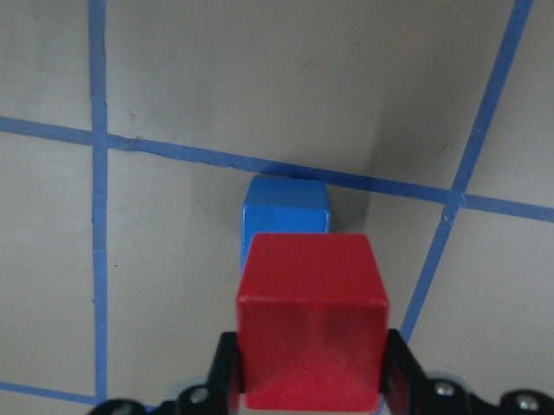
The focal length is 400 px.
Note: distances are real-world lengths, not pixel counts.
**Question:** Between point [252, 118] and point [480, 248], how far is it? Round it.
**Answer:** 7 in.

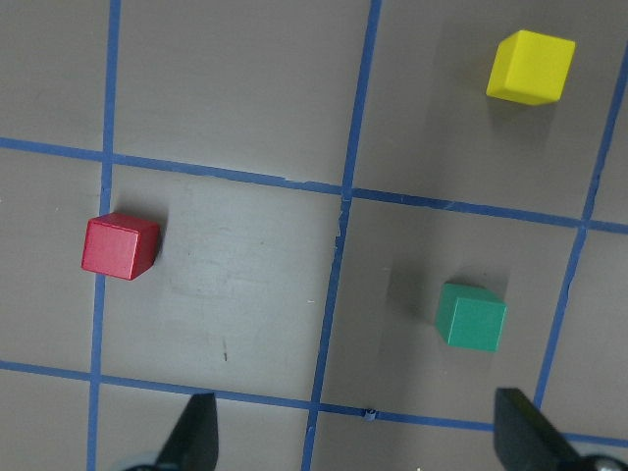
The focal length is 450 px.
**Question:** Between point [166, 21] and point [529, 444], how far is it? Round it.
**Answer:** 18 in.

